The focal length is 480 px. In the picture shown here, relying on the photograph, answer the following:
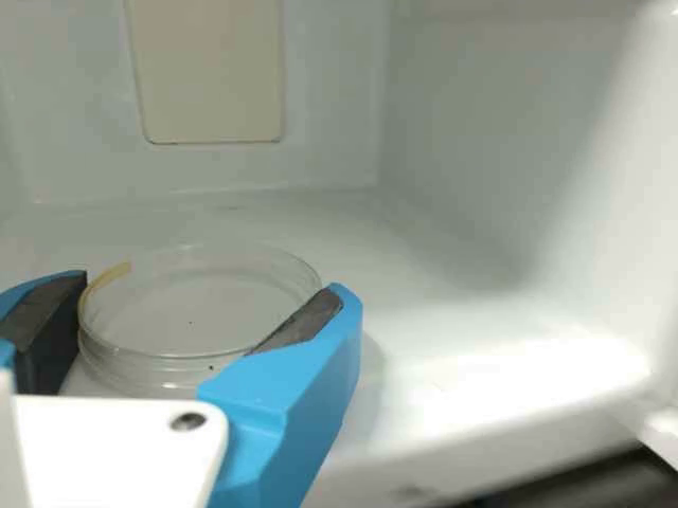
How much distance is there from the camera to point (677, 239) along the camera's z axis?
0.161 meters
